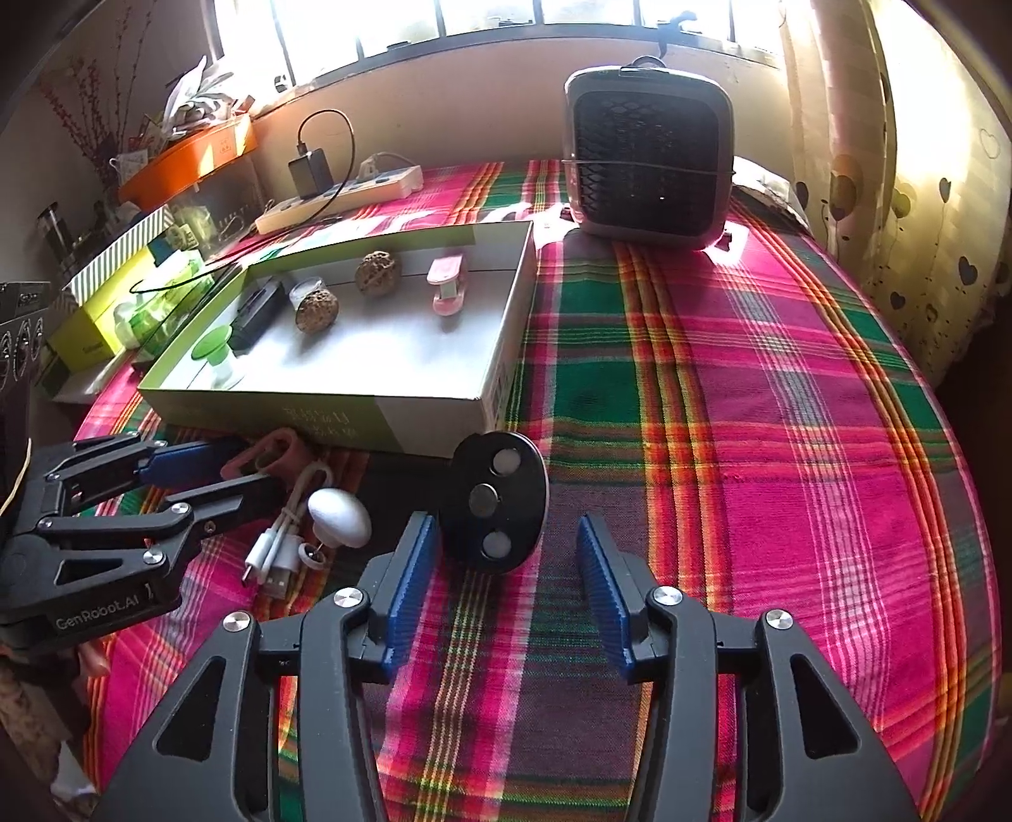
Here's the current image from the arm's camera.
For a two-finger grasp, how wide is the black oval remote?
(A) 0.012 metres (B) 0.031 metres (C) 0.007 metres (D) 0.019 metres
B
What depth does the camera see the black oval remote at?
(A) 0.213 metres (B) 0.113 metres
B
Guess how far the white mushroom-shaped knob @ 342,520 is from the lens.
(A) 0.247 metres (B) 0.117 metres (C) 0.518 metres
B
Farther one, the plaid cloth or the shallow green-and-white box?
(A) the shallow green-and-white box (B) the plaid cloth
A
